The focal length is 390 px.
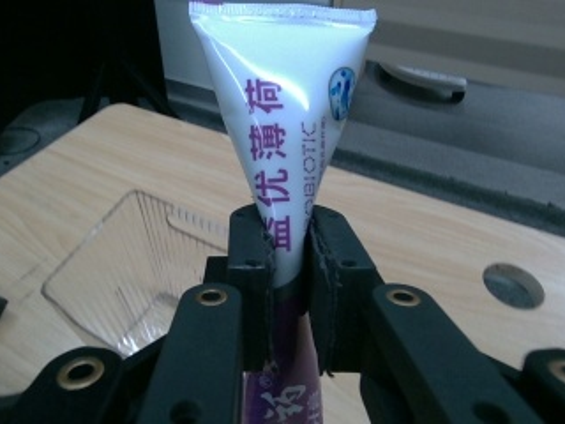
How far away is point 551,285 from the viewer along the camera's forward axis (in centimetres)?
36.7

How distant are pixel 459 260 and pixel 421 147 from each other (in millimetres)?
1210

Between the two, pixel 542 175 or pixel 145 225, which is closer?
pixel 145 225

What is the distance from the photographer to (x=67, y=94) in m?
1.529

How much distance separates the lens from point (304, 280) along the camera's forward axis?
94mm

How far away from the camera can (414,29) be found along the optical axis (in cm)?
120.0

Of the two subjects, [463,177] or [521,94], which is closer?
[463,177]

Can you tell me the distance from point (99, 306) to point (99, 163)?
0.257 meters

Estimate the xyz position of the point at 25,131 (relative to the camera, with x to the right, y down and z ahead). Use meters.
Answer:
(-1.062, -0.333, 1.494)

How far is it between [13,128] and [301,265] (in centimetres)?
184.9

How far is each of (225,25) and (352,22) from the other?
2.6 cm

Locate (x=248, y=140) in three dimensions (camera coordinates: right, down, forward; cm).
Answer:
(-0.7, -1.5, 8.2)

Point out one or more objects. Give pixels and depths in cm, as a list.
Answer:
- white tube [288,113]: 7.9 cm

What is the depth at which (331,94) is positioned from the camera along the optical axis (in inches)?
3.18

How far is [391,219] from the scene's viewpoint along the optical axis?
0.414 m

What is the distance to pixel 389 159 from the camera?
1442 millimetres

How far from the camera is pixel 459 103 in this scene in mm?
1751
